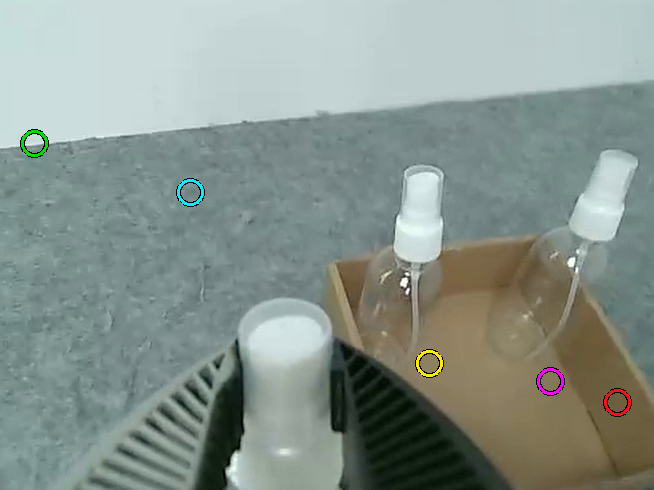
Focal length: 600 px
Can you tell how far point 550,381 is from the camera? The camera is 34.6 centimetres from point 550,381.
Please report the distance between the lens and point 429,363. 34.6 centimetres.
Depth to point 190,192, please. Maybe 41.7 centimetres.
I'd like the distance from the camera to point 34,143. That's 46.0 centimetres.
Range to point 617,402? Maybe 31.8 centimetres.
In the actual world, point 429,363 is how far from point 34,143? Estimated: 33.7 centimetres.
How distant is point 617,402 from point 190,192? Roughly 29.2 centimetres in a straight line.
